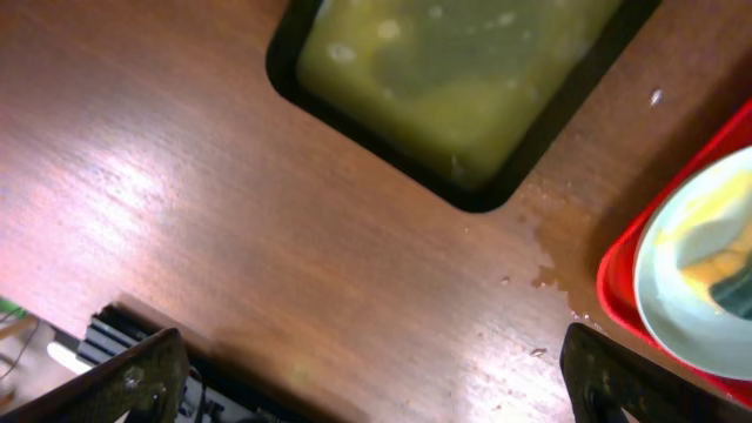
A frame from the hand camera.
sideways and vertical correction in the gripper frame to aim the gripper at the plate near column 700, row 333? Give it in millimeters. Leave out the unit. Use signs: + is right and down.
(260, 148)
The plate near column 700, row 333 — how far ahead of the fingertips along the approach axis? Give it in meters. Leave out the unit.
0.159
